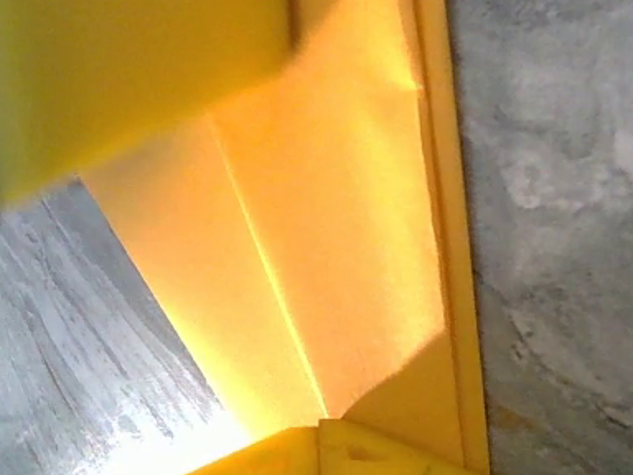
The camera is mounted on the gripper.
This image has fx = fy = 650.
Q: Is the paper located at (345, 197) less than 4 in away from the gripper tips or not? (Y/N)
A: Y.
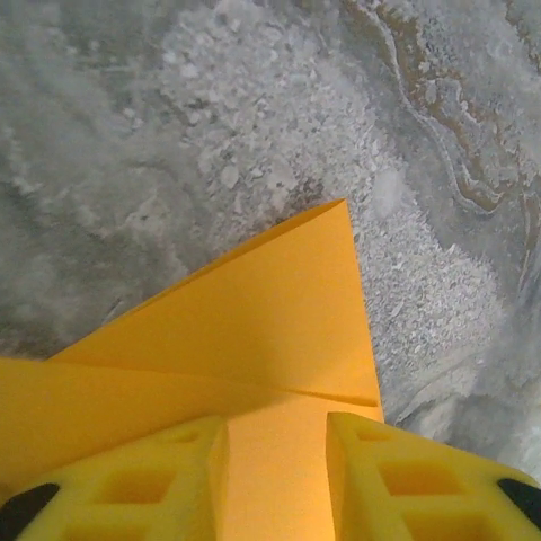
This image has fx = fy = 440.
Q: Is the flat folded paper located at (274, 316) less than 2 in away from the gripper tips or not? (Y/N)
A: Y.
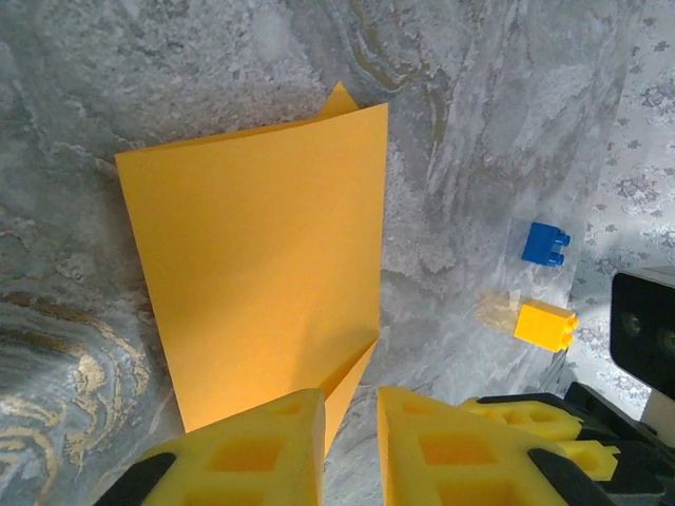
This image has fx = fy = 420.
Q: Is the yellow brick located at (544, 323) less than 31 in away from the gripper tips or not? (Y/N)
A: Y.
